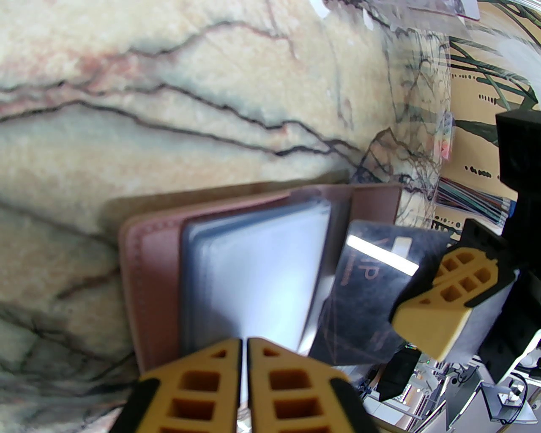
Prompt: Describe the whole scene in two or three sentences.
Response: An open pinkish-brown wallet with clear plastic sleeves lies on a marble-patterned surface with dark veins. Yellow and black gripper fingers reach in from the bottom edge, and another yellow and black gripper at the right is at a dark card. Behind them is a cluttered background with a tan area, leaf-like shapes and various equipment.

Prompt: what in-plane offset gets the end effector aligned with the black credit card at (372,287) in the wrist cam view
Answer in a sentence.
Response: In the wrist camera view, aligning the jaws with the black credit card at (372,287) takes a move of 2.4 in to the right and 0.0 in up.

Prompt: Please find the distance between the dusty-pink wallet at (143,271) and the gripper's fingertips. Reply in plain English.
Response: Straight-line range from the fingertips to the dusty-pink wallet at (143,271): 1.8 in.

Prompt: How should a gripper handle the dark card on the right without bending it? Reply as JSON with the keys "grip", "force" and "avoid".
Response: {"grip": "pinch it flat across its two faces", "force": "light but firm enough to stop slipping", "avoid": "squeezing it edge to edge, which could make it bow"}

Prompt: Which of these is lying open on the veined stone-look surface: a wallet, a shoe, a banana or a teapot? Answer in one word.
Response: Wallet

